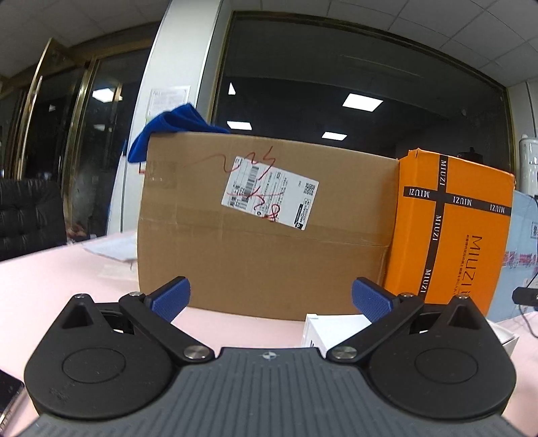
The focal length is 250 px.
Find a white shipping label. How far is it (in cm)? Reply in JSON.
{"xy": [269, 192], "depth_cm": 36.7}
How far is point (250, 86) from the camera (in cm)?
341.0
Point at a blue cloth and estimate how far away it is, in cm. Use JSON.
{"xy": [168, 129], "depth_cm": 35.3}
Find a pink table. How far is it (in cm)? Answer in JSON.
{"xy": [67, 276], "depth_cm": 38.9}
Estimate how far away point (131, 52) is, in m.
1.883
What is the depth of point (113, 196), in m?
1.843
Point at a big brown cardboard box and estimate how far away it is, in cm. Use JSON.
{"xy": [262, 255], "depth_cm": 37.5}
